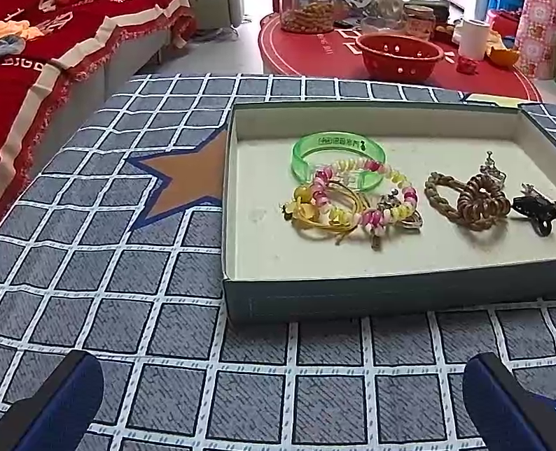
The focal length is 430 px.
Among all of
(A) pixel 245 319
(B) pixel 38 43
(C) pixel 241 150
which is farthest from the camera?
(B) pixel 38 43

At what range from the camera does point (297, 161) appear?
0.32 m

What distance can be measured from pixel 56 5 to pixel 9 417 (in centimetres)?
222.7

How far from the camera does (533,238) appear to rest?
0.902 feet

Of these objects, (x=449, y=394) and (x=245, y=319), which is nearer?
(x=449, y=394)

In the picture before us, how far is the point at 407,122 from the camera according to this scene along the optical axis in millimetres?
380

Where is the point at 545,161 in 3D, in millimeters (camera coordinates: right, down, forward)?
(248, -61, 345)

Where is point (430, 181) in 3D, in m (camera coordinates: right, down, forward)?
(0.115, -0.034, 0.313)

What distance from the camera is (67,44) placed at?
1122 mm

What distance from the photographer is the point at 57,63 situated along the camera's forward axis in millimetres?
1033

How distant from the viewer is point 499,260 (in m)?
0.26

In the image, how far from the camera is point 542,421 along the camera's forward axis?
7.0 cm

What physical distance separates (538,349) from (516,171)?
0.646ft

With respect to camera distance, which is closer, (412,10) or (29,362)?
(29,362)

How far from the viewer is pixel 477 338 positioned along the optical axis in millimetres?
216

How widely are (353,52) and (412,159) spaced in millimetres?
725

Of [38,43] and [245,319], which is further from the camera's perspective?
[38,43]

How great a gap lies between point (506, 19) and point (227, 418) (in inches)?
113.81

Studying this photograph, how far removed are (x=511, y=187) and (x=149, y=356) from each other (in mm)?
303

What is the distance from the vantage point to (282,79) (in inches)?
19.64

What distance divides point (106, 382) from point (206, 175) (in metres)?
0.19

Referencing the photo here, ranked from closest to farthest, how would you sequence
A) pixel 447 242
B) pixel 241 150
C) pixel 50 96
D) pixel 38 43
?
pixel 447 242 → pixel 241 150 → pixel 50 96 → pixel 38 43

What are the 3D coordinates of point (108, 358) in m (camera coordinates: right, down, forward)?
(-0.090, 0.070, 0.210)
